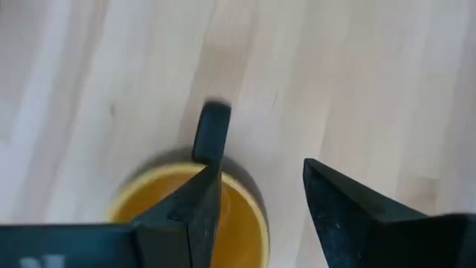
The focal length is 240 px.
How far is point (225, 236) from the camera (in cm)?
22.6
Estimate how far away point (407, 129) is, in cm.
26.0
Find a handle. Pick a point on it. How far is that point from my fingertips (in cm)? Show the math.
Where the fingertips would meet: pixel (261, 175), depth ≈ 10.9 cm
Handle: pixel (212, 129), depth ≈ 22.3 cm
Ahead = object depth - fingertip depth = 22.3 - 10.9 = 11.4 cm
Right of the fingertips ≈ -3.4 cm
Down from the fingertips ≈ -2.3 cm
Total distance = √(ahead² + right² + down²) = √(11.4² + (-3.4)² + (-2.3)²) = 12.1 cm
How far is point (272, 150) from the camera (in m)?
0.238
